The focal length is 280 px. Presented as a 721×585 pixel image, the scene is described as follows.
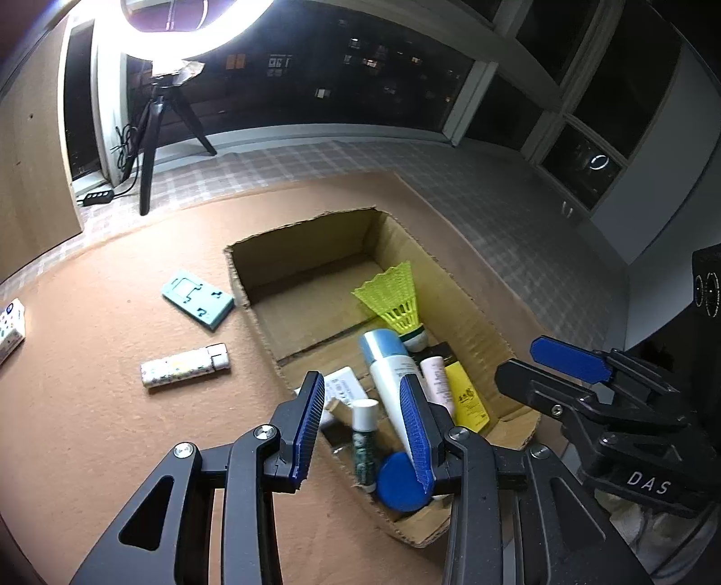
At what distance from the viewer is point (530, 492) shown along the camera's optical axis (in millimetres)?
51

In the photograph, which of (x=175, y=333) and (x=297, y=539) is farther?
(x=175, y=333)

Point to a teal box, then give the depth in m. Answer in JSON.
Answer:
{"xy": [198, 299], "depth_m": 0.226}

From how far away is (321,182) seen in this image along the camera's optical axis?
15.60 inches

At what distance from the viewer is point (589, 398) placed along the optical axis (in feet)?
0.269

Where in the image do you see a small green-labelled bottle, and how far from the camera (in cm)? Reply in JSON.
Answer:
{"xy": [365, 441], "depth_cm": 16.8}

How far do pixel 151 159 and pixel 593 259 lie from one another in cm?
106.1

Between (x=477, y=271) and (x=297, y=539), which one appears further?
(x=477, y=271)

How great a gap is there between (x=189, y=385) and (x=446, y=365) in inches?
9.05

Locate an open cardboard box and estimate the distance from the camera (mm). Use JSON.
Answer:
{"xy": [307, 234], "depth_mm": 246}

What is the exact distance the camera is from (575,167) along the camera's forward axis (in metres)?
0.950

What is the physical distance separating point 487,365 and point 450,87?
78.3cm

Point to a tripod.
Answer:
(153, 126)

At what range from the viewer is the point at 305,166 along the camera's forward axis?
421mm

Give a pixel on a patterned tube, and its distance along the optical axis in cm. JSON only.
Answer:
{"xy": [185, 367], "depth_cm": 18.6}

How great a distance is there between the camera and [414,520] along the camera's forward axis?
153 millimetres

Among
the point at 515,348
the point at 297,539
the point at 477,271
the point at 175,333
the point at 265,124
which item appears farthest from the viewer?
the point at 265,124

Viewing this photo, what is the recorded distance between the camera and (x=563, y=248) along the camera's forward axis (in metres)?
0.561

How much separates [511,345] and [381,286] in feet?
0.632

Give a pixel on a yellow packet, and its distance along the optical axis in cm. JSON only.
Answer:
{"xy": [467, 394], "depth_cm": 23.7}

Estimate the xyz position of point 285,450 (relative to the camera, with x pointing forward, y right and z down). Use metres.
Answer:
(0.071, -0.022, 0.042)

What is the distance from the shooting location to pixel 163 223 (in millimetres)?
271

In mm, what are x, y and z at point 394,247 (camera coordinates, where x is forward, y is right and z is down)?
(283, 34, -62)
